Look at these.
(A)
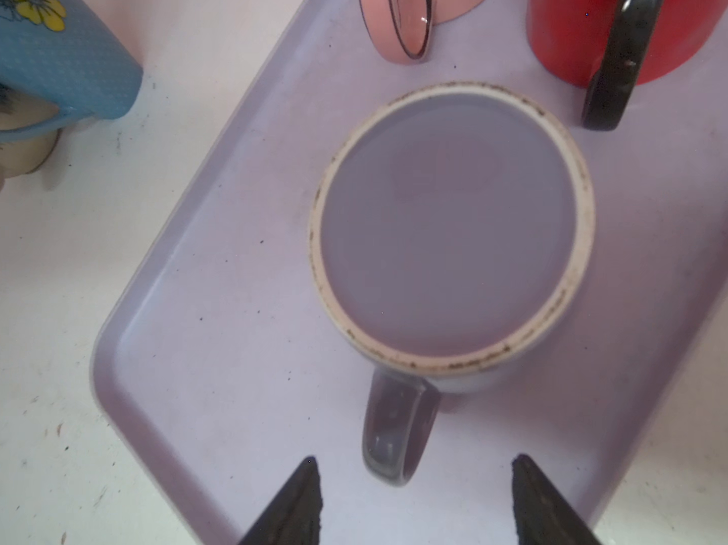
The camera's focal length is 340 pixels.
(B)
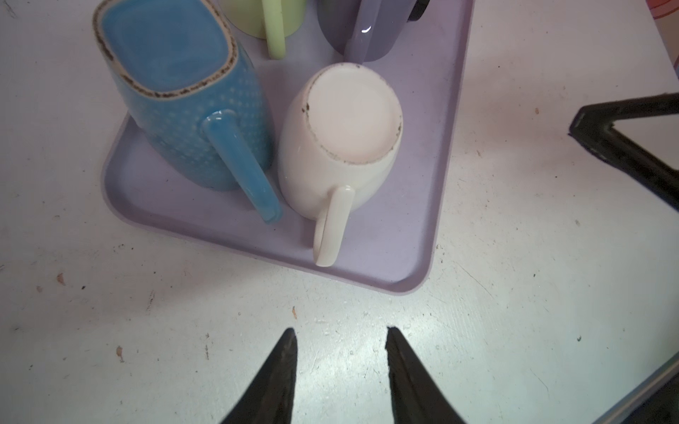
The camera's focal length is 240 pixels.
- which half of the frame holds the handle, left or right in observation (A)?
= right
